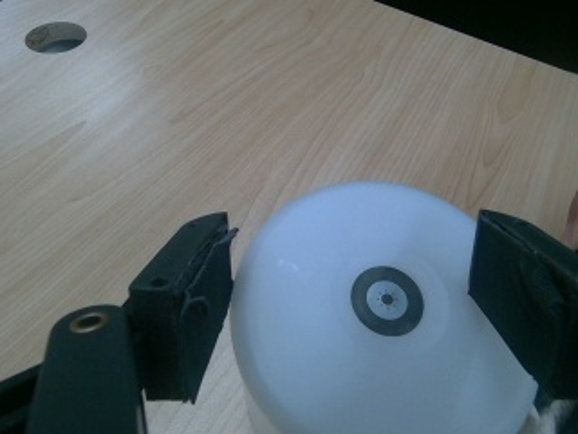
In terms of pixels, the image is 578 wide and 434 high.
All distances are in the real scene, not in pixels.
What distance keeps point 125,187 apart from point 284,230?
0.203m

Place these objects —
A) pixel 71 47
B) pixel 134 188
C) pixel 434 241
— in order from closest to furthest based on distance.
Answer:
1. pixel 434 241
2. pixel 134 188
3. pixel 71 47

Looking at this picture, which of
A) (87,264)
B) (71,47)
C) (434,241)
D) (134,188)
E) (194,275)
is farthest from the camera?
(71,47)

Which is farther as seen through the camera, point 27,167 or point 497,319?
point 27,167

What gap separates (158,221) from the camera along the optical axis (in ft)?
0.832

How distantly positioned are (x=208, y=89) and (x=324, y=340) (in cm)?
29.0

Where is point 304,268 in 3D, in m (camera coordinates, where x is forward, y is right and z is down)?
(0.093, 0.004, 0.012)

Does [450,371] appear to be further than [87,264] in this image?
No

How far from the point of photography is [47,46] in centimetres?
35.3

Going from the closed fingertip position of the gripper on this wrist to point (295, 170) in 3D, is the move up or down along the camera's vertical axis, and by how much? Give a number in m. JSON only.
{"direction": "up", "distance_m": 0.041}

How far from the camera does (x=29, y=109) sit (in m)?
0.306

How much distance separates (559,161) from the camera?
304mm

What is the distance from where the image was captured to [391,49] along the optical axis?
0.380m

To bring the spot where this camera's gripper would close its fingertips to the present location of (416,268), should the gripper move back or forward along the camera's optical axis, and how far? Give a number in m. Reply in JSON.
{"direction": "back", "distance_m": 0.021}

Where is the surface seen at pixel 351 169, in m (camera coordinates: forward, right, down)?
(0.288, 0.046, -0.035)

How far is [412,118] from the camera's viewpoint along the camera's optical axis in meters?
0.323

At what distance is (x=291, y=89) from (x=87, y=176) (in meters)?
0.173

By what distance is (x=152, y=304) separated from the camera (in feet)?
0.220

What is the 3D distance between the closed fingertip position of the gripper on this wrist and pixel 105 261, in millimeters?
176

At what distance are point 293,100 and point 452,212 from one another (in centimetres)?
24.9

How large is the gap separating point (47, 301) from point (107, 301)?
32 mm

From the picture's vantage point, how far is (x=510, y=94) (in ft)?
1.148

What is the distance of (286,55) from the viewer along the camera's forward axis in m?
0.363

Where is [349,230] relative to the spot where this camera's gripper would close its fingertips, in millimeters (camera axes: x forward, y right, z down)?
(-15, -1, -4)

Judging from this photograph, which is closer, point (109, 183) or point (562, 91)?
point (109, 183)

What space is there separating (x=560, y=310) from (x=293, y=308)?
0.051m

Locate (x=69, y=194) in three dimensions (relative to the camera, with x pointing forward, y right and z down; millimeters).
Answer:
(263, -143, -15)
